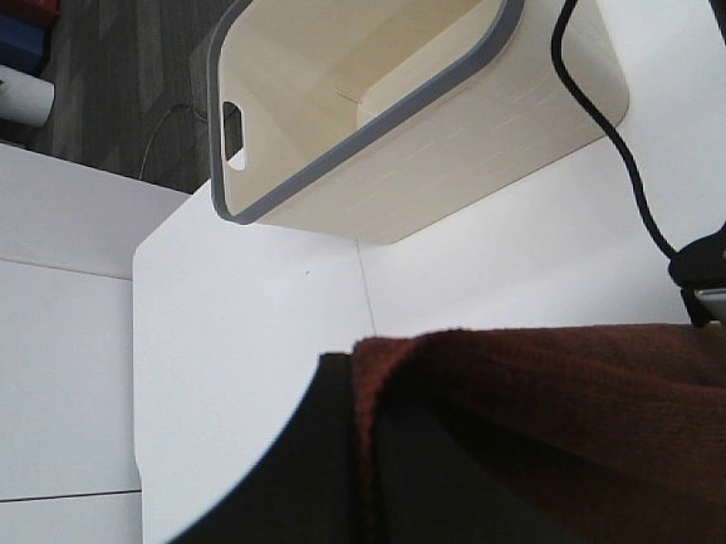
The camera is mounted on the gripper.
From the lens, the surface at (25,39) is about 162.2 inches away.
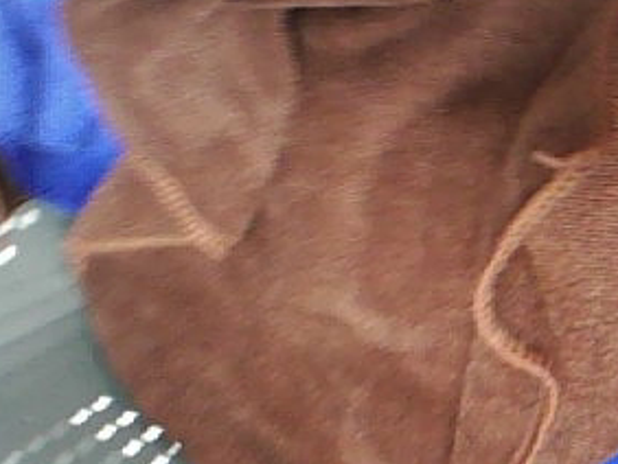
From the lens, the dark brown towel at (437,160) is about 10.9 inches away.
